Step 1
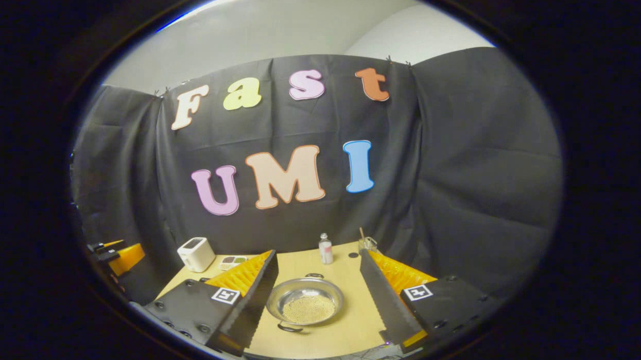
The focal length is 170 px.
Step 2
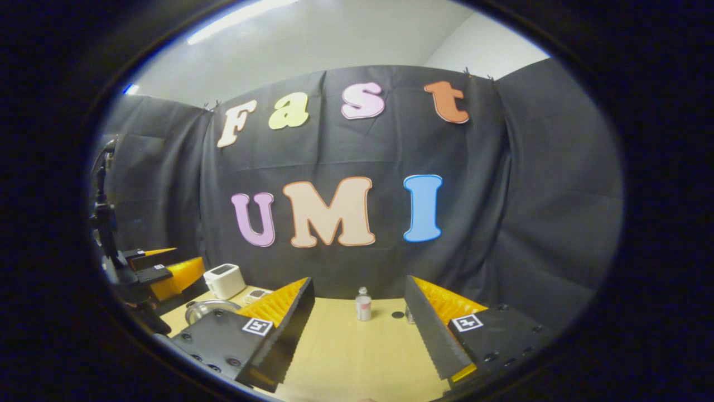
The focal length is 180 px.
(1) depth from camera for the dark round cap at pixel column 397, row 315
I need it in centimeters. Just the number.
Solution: 62.6
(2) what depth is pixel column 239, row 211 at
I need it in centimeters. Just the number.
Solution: 75.7
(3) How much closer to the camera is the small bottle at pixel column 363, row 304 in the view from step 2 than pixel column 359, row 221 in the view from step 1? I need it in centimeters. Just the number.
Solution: 34.0
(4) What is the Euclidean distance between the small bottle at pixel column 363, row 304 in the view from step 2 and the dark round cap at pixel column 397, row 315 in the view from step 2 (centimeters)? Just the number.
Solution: 19.5
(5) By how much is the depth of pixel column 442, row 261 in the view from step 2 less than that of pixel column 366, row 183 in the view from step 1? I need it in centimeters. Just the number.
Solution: 18.0
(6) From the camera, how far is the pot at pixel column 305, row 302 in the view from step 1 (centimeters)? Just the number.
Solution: 46.5
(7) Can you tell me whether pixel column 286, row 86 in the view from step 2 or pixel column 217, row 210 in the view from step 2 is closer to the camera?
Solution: pixel column 286, row 86 in the view from step 2
